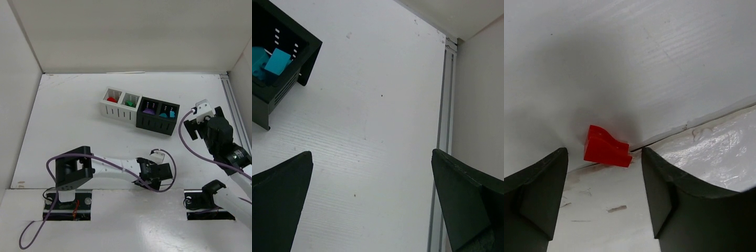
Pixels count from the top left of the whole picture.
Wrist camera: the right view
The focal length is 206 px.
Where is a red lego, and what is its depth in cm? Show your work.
Pixel: (606, 146)
Endpoints: (605, 164), (611, 135)
Apparent size = sqrt((611 - 605)^2 + (164 - 135)^2) = 30 px
True size: about 2.0 cm
Depth = focal length * true size / apparent size = 206 * 2.0 / 30 = 13.7 cm
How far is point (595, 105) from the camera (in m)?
0.134
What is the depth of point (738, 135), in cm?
16.0
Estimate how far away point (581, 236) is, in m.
0.212
